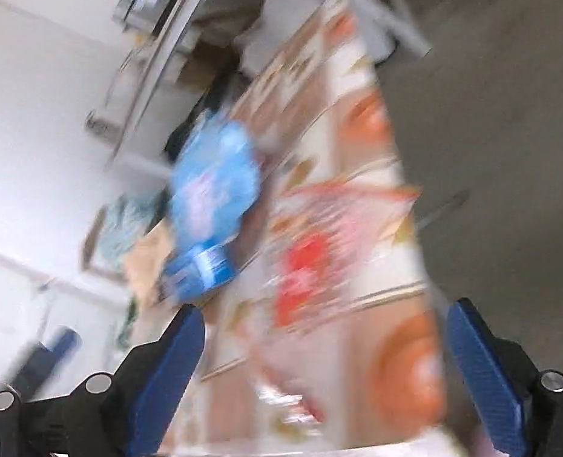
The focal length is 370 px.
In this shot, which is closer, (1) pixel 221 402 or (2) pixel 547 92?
(1) pixel 221 402

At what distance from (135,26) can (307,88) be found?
3.315 ft

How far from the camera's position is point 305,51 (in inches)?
18.02

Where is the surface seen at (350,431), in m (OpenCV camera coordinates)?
(0.032, 0.101, 0.162)

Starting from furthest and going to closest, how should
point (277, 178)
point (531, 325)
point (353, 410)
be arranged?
point (531, 325) → point (277, 178) → point (353, 410)

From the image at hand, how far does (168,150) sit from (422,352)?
1658 mm

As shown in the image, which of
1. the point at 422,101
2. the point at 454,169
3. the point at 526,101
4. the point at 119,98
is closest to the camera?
the point at 526,101

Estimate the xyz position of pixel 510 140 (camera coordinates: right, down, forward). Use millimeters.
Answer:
(477, -184, 658)

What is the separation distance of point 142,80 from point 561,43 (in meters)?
1.265

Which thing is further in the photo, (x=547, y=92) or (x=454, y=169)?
(x=454, y=169)

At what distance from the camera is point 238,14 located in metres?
1.844

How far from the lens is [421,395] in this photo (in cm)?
15.3

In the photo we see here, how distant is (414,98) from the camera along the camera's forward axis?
3.308 feet

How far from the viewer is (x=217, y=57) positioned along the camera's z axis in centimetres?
203.9

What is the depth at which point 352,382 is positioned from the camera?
0.176 metres

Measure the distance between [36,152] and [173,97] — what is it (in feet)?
3.564

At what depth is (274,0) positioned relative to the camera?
55.08 inches

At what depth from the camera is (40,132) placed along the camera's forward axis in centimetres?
190.8

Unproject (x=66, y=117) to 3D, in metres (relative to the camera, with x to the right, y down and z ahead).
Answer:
(-1.413, -0.692, 2.045)

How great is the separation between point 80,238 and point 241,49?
1.308 m

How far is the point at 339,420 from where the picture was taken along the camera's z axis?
17.1 centimetres

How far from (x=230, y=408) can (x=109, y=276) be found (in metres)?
1.646

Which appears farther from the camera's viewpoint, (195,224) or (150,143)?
(150,143)
